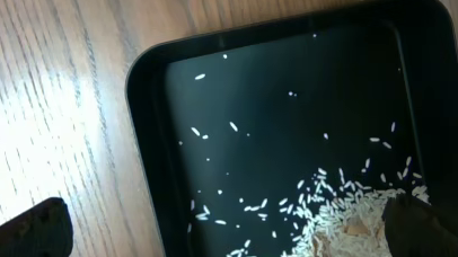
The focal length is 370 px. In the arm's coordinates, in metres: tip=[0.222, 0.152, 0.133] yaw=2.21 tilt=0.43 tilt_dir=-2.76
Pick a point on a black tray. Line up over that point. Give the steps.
Black tray: at (362, 58)
Where the gripper would land: (199, 129)
Error right in the image ≈ 0.109 m
Error up in the image ≈ 0.047 m
Image right, in the arm's axes = (cos(yaw), sin(yaw)) = (cos(2.21), sin(2.21)) = (-0.597, 0.803)
Image up, in the arm's axes = (-sin(yaw), cos(yaw)) = (-0.803, -0.597)
Move = error right · image right + error up · image up = 0.109 · (-0.597, 0.803) + 0.047 · (-0.803, -0.597) = (-0.103, 0.059) m
Goal = tip + move = (0.222, 0.152) + (-0.103, 0.059) = (0.119, 0.211) m
Length of the move = √((-0.103)² + 0.059²) = 0.119 m
Lined up before the move (within 0.02 m)? 0.119 ≥ 0.02, so no
